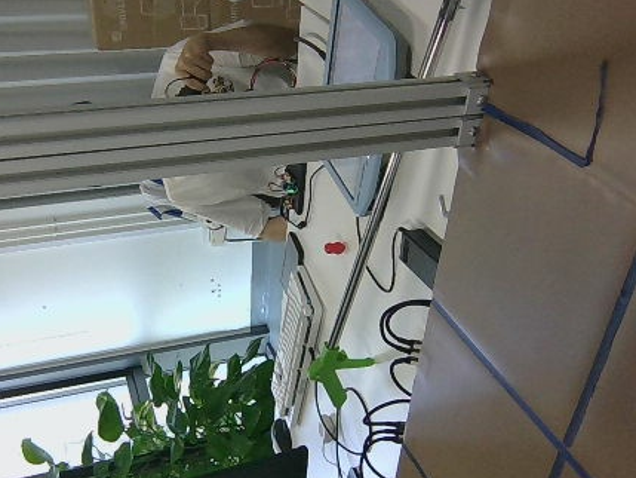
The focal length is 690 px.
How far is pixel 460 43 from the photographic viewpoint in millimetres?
822

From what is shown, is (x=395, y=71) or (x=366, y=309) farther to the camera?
(x=366, y=309)

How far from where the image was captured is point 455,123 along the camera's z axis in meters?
0.659

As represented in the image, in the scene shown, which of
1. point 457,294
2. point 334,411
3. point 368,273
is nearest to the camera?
point 457,294

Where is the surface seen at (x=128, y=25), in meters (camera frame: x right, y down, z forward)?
(-0.781, -0.876, 2.824)

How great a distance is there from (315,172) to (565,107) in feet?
2.482

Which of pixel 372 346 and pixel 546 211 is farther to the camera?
pixel 372 346

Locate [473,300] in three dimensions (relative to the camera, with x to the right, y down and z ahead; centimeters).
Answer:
(16.1, 6.5, 73.3)

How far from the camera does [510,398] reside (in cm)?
69.6

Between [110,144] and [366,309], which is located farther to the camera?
[366,309]

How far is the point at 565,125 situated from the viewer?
579 millimetres

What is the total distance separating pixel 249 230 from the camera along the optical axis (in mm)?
1852

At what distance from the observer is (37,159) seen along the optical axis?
0.525 meters

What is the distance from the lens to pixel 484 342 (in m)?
0.725

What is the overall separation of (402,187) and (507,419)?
15.32 inches

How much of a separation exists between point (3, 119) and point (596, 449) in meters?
0.547

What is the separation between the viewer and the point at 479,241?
0.710 meters

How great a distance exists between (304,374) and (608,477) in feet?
3.167

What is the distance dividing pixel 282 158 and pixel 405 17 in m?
0.417

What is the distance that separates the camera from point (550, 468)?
650 millimetres

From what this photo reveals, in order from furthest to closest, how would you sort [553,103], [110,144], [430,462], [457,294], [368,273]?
[368,273] > [430,462] > [457,294] > [553,103] > [110,144]

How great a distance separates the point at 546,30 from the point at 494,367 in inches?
12.85

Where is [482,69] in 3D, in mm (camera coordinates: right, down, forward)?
(152, -158, 665)
